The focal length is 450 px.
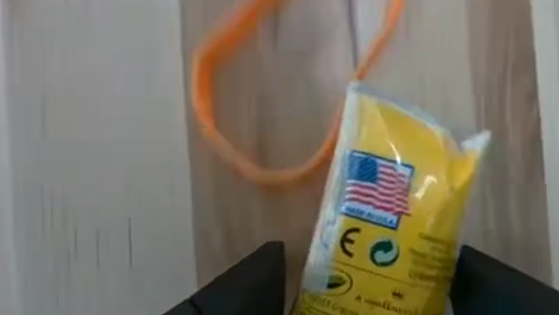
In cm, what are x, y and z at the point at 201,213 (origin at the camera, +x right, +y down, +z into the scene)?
(-1.9, 1.4, 11.2)

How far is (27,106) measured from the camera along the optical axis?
119 mm

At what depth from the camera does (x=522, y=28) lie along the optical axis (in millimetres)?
110

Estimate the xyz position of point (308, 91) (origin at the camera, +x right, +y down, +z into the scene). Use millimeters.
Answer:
(8, -16, 113)

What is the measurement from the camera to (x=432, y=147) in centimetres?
8.7

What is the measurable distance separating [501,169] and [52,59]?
114 mm

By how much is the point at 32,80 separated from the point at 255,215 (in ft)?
0.211

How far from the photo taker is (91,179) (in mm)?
116

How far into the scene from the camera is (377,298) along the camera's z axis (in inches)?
3.36

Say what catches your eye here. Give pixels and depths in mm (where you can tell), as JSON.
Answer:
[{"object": "orange rubber band", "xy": [282, 71]}, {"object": "yellow packet", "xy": [381, 273], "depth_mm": 86}]

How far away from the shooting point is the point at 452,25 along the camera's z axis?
111 mm

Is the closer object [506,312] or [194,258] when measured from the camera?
[506,312]

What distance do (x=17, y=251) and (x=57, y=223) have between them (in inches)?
0.47

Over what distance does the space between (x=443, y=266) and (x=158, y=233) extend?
6.8cm

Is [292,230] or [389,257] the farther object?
[292,230]

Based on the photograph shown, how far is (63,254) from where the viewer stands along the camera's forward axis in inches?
4.51

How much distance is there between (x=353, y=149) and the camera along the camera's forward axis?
9.0cm
